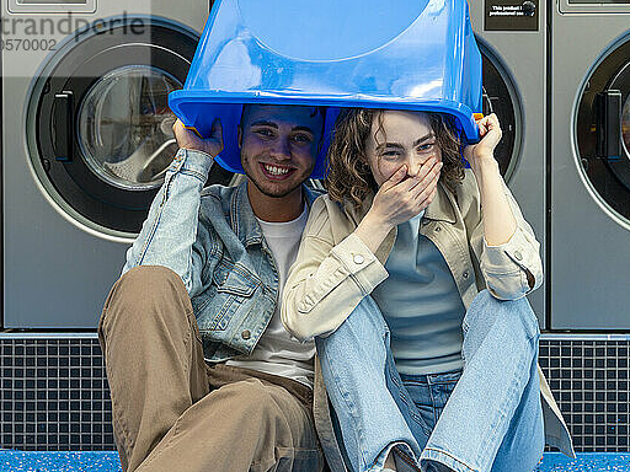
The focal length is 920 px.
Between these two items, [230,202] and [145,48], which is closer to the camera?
[230,202]

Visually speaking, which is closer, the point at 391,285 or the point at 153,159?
the point at 391,285

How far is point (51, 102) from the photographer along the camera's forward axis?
2161 millimetres

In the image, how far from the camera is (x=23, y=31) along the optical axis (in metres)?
2.17

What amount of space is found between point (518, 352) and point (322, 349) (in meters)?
0.31

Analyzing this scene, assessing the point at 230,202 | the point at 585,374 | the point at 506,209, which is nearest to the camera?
the point at 506,209

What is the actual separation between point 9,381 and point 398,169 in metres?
1.16

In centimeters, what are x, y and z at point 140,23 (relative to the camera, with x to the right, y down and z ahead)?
(-41, -50, 216)

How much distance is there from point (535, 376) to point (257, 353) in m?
0.51

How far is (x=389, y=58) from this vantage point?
4.98 ft

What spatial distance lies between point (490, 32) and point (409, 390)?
904mm

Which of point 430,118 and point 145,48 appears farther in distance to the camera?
point 145,48

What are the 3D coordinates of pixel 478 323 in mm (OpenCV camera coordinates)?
(261, 141, 1467)

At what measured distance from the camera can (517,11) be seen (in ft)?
6.87

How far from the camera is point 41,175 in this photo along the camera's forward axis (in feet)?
7.17

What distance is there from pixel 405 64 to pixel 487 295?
402 millimetres

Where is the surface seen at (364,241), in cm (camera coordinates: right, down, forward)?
(8, 1, 150)

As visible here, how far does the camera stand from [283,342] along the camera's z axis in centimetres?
170

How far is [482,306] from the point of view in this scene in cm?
147

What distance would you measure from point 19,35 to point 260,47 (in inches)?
34.1

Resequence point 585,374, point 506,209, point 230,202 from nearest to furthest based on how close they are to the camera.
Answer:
point 506,209 → point 230,202 → point 585,374

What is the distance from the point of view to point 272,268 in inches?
68.1

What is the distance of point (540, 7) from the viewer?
82.4 inches
